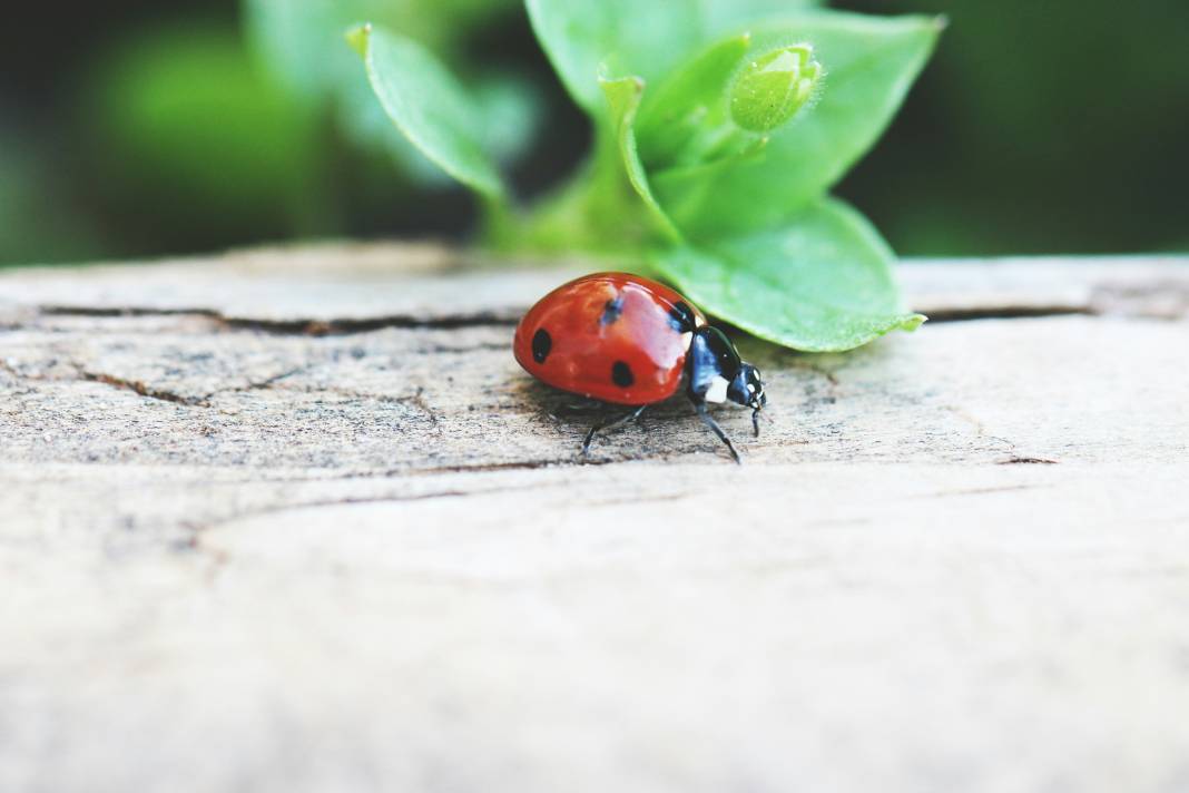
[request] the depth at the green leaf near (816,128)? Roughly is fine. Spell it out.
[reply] Two inches
